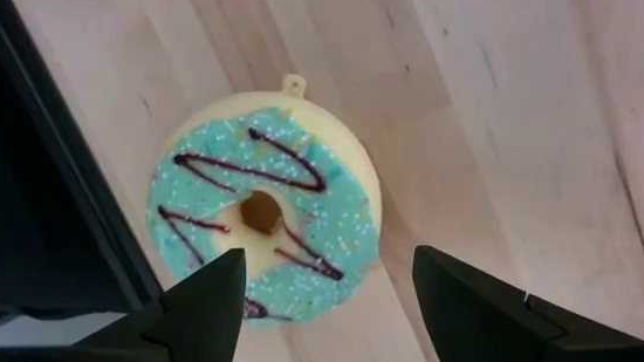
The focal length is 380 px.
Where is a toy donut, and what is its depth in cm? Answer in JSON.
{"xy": [266, 184], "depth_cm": 11.8}
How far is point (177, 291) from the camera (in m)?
0.077
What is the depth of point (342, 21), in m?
0.129
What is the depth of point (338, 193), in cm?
11.4
